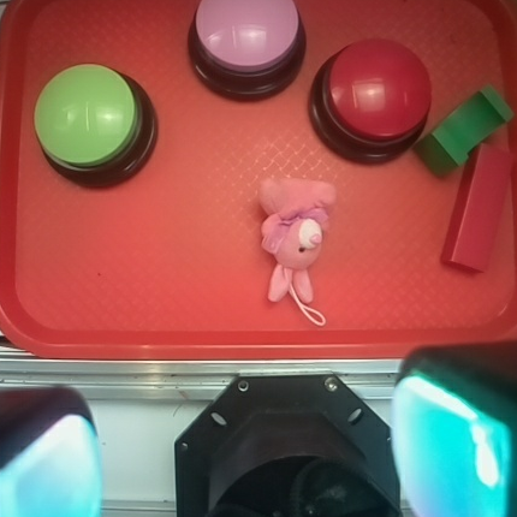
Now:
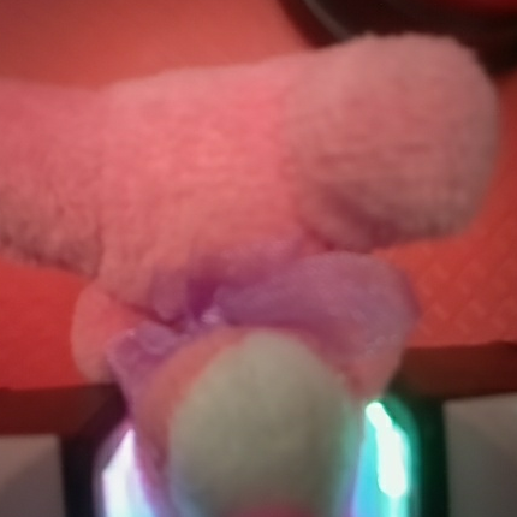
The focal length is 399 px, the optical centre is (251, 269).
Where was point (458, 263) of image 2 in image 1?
[381, 222]
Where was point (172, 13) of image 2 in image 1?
[269, 120]
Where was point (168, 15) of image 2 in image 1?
[268, 121]
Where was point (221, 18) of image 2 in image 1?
[288, 123]
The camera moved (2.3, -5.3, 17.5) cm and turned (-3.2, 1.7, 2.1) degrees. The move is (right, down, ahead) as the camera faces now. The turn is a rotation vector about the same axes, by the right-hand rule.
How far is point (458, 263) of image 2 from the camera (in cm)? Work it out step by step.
Match in image 1: (381, 222)
Lens distortion: small
Without the rotation = (381, 222) rotated by (3.2, -1.7, -2.1) degrees = (367, 195)
Shift in x = 367 - 458 = -91 px
Pixels from centre = 367 - 251 = 116 px
Depth = (focal length * move right - pixels from centre * move ahead) / shift = (399 * 2.3 - 116 * 17.5) / (-91) = (917.7 - 2030) / (-91) = -1112.3 / (-91) = 12.2 cm
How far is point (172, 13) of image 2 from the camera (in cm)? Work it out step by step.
Match in image 1: (269, 120)
Lens distortion: too large to triangulate
Depth by eye ~ 11.2 cm
